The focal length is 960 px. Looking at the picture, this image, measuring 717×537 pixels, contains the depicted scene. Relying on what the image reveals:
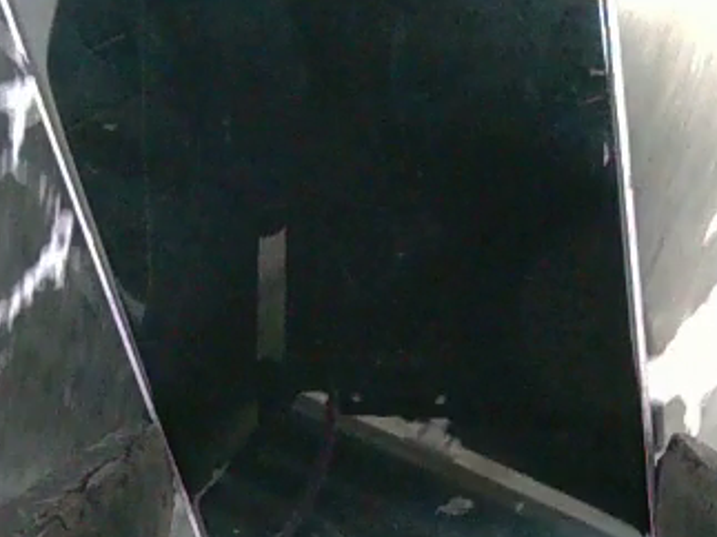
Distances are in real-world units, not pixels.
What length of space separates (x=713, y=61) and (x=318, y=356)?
0.216ft

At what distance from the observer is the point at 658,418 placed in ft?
0.48

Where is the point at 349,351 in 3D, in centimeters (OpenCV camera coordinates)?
(-0.1, 1.2, 13.2)

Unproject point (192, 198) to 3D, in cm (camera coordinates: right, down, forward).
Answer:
(-2.1, -0.9, 12.5)

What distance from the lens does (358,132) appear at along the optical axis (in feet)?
0.40

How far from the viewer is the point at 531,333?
12.9 centimetres

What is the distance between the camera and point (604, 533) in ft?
0.46

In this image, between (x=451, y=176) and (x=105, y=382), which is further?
(x=105, y=382)

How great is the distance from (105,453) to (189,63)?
52mm

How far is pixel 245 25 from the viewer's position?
11.6cm

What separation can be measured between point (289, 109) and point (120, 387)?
0.175 feet

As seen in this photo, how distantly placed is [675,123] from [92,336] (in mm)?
88

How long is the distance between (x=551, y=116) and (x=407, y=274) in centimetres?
2.7

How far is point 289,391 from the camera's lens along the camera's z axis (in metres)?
0.14

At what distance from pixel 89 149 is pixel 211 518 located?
5.7cm

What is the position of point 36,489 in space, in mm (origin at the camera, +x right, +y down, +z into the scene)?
(-38, 26, 115)

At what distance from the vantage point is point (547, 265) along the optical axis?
0.412 feet

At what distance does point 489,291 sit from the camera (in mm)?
127

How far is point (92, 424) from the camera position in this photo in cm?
14.9
